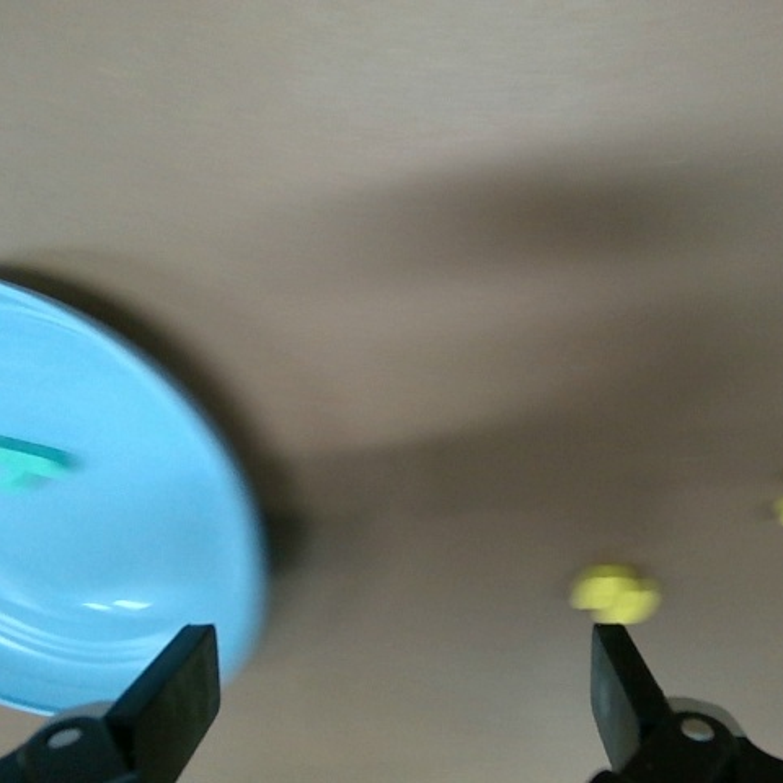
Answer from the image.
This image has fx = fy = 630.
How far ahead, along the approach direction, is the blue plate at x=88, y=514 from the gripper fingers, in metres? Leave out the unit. 0.089
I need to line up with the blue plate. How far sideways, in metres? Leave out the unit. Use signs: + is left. 0.134
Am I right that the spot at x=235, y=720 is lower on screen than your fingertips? yes
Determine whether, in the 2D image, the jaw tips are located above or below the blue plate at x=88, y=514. below
